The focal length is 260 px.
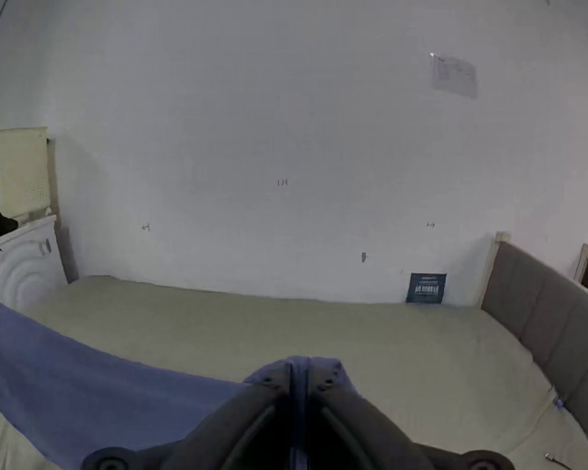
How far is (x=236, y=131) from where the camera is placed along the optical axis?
0.937 metres

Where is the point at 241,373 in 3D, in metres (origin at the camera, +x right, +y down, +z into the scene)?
(-0.144, 0.368, 0.615)

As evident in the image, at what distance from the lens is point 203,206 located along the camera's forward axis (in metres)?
1.026

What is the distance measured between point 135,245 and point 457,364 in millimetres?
1402

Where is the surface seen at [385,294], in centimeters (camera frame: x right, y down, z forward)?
(39.7, 25.3, 104.8)

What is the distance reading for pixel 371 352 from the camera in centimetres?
70.6

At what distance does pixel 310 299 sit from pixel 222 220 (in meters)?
0.496

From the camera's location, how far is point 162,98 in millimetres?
921

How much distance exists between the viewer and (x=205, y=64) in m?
0.872

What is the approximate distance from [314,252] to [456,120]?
79.5 cm

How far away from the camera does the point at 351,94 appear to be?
859 millimetres

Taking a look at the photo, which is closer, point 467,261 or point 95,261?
point 467,261

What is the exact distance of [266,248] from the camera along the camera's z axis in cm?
104.7

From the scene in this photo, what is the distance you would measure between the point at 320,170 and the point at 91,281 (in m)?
1.239

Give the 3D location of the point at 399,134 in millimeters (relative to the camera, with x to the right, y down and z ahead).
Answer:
(391, -387, 878)

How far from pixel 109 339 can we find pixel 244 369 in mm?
488

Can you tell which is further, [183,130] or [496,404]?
[183,130]

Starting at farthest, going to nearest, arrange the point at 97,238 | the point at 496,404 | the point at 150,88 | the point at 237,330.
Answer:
1. the point at 97,238
2. the point at 150,88
3. the point at 237,330
4. the point at 496,404

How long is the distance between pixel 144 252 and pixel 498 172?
1.650m

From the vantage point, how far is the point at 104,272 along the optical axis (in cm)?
117.8

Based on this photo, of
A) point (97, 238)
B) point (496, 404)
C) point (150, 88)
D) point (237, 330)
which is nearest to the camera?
point (496, 404)

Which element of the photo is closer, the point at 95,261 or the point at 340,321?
the point at 340,321

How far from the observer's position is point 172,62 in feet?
2.872
